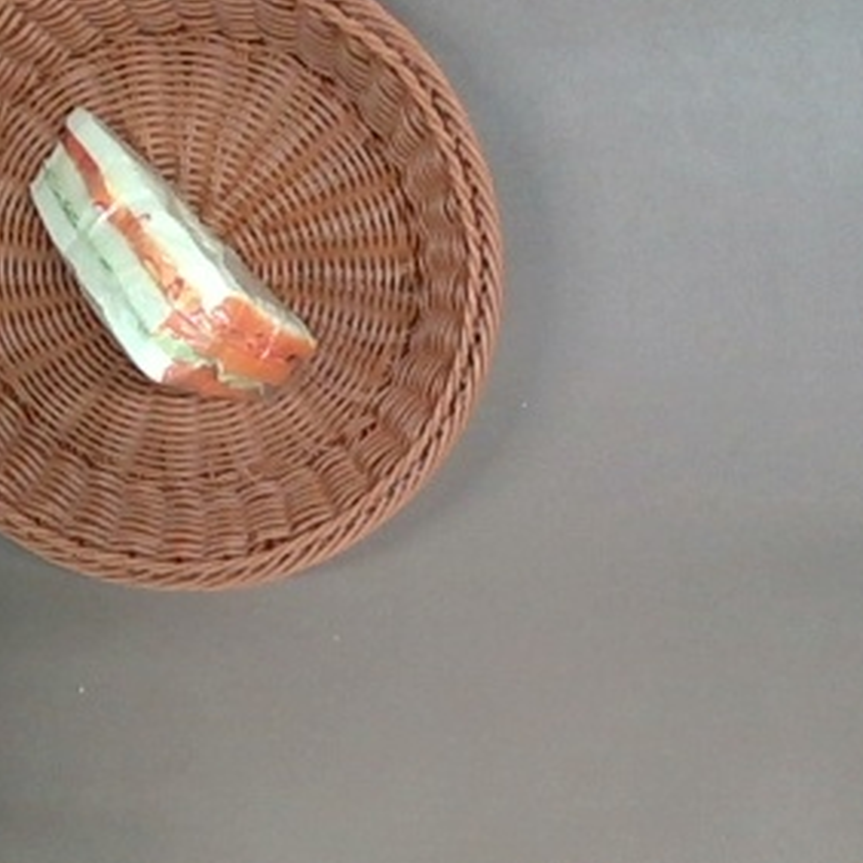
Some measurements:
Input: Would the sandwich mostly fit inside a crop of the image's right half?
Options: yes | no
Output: no
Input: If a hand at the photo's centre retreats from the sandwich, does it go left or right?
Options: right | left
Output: right
